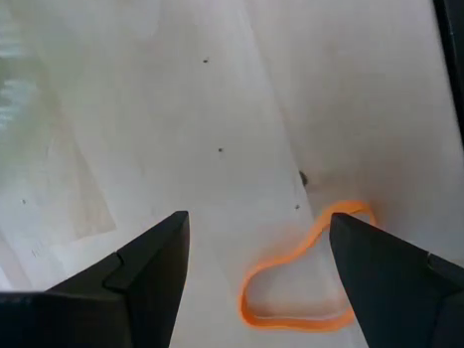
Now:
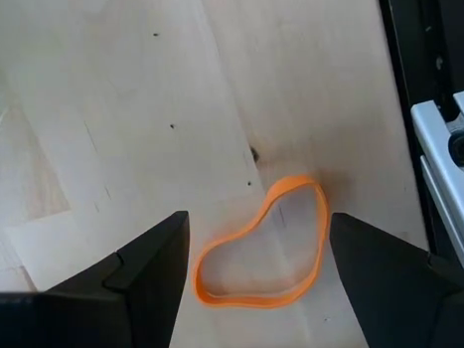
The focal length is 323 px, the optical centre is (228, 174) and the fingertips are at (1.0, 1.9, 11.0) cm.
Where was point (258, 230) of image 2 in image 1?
[307, 255]
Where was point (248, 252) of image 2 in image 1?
[296, 275]
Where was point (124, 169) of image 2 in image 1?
[170, 191]
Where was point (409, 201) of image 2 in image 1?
out of view
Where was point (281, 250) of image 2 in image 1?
[329, 274]
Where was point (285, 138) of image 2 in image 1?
[336, 163]
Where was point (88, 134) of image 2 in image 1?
[136, 159]
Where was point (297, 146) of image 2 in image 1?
[349, 171]
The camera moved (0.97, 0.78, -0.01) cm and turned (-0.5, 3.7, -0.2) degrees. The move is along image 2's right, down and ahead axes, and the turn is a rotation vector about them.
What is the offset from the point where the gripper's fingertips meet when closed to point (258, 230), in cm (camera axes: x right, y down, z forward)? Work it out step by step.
Same point in image 1: (307, 255)
Lens distortion: small
With the camera's turn undone = (307, 255) rotated by (0.5, -3.7, 0.2) degrees = (285, 251)
Disparity in x = 285 - 258 = 27 px
Pixels from centre = 285 - 228 = 57 px
Depth = (focal length × move right - pixels from centre × move ahead) / disparity = (323 × 0.97 - 57 × (-0.01)) / 27 = (313.31 - (-0.57)) / 27 = 313.88 / 27 = 11.6 cm
Right of the camera = (x - centre x) × depth / focal length = (258 - 228) × 11.6 / 323 = 1.1 cm
Down from the camera = (y - centre y) × depth / focal length = (230 - 174) × 11.6 / 323 = 2.0 cm
From the fingertips = (right, down, depth) - fingertips = (1.1, 2.0, 11.6) - (1.0, 1.9, 11.0) = (0.1, 0.1, 0.6) cm
Would the fingertips close on that exact spot? maybe
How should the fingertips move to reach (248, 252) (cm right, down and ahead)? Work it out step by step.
Same point in image 1: (296, 275)
Lens distortion: small
With the camera's turn undone = (296, 275) rotated by (0.5, -3.7, 0.2) degrees = (274, 271)
Disparity in x = 274 - 248 = 26 px
Pixels from centre = 274 - 228 = 46 px
Depth = (focal length × move right - pixels from centre × move ahead) / disparity = (323 × 0.97 - 46 × (-0.01)) / 26 = (313.31 - (-0.46)) / 26 = 313.77 / 26 = 12.1 cm
Right of the camera = (x - centre x) × depth / focal length = (248 - 228) × 12.1 / 323 = 0.7 cm
Down from the camera = (y - centre y) × depth / focal length = (252 - 174) × 12.1 / 323 = 2.9 cm
From the fingertips = (right, down, depth) - fingertips = (0.7, 2.9, 12.1) - (1.0, 1.9, 11.0) = (-0.3, 1.0, 1.1) cm
Would the fingertips close on that exact spot? maybe
